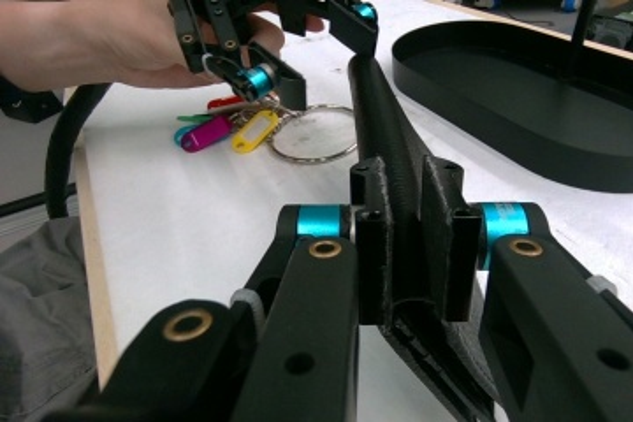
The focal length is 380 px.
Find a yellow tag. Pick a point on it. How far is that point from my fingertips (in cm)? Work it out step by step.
Where the fingertips would meet: pixel (402, 232), depth ≈ 11.2 cm
Yellow tag: pixel (262, 123), depth ≈ 32.6 cm
Ahead = object depth - fingertip depth = 32.6 - 11.2 = 21.4 cm
Right of the fingertips ≈ -10.2 cm
Down from the fingertips ≈ -8.0 cm
Straight-line distance = sqrt(ahead^2 + right^2 + down^2) = sqrt(21.4^2 + (-10.2)^2 + (-8.0)^2) = 25.0 cm
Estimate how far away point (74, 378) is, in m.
0.28
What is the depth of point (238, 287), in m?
0.21
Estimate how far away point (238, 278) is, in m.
0.22
